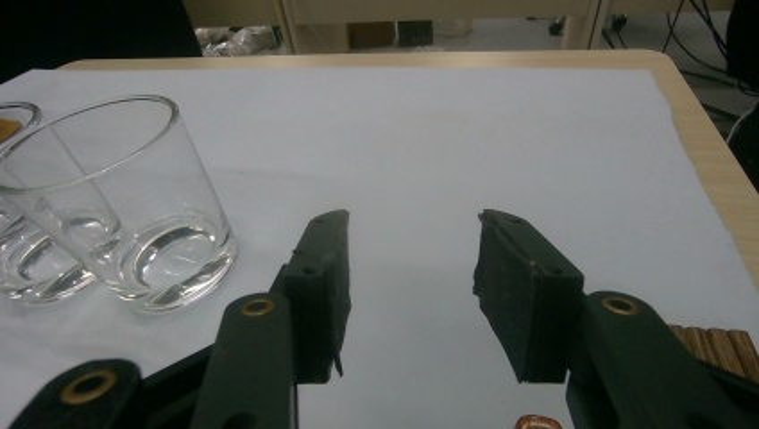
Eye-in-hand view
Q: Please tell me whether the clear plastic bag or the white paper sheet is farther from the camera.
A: The clear plastic bag.
